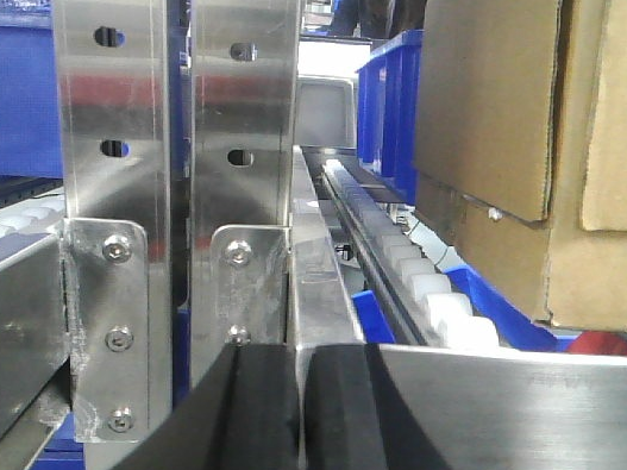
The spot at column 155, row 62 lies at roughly 25.0 centimetres from the camera.
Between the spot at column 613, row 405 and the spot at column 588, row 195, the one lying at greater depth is the spot at column 588, row 195.
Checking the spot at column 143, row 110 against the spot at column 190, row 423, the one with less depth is the spot at column 190, row 423.
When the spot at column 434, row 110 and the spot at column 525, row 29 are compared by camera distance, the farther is the spot at column 434, row 110.
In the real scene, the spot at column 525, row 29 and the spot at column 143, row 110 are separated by 19.8 centimetres, point to point.
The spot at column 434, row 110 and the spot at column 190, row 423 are 45.5 centimetres apart.
